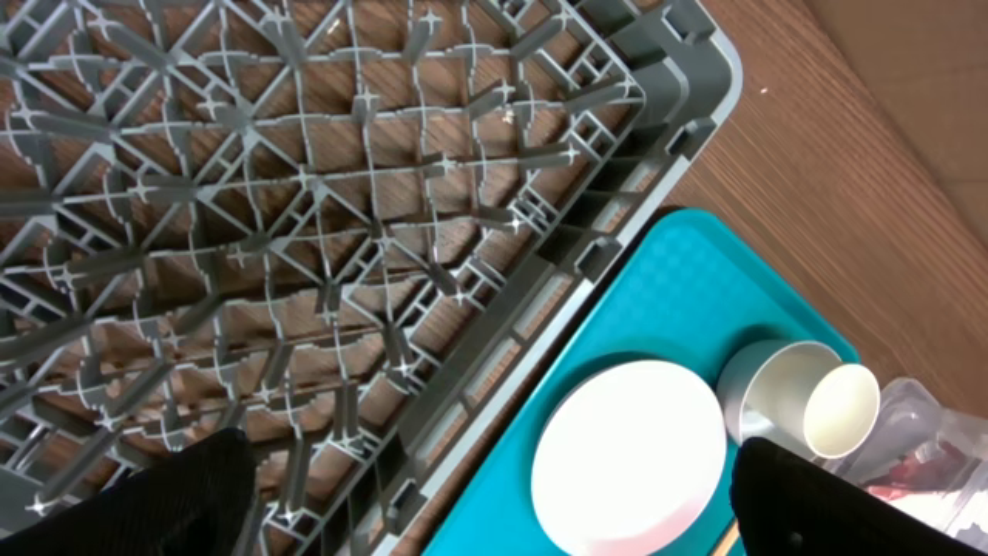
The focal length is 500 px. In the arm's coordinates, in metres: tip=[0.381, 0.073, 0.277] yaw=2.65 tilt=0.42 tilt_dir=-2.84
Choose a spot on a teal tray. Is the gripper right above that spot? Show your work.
Teal tray: pixel (698, 300)
Where the gripper would land: (378, 267)
Gap right in the image ≈ 0.278 m
Gap up in the image ≈ -0.038 m
Image right, in the arm's axes = (cos(yaw), sin(yaw)) = (cos(2.65), sin(2.65)) = (-0.882, 0.472)
Image up, in the arm's axes = (-sin(yaw), cos(yaw)) = (-0.472, -0.882)
Move = gap right × image right + gap up × image up = 0.278 × (-0.882, 0.472) + (-0.038) × (-0.472, -0.882) = (-0.227, 0.165) m
New position = tip + move = (0.381, 0.073) + (-0.227, 0.165) = (0.154, 0.238) m
Length of the move = √((-0.227)² + 0.165²) = 0.281 m
Lined up (within 0.02 m)? 0.281 ≥ 0.02, so no
